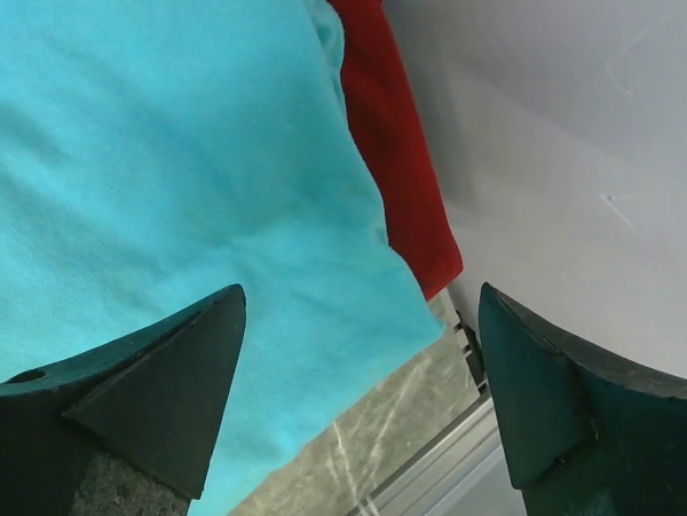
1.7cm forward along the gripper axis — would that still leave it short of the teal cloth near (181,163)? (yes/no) yes
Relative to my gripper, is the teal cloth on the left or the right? left
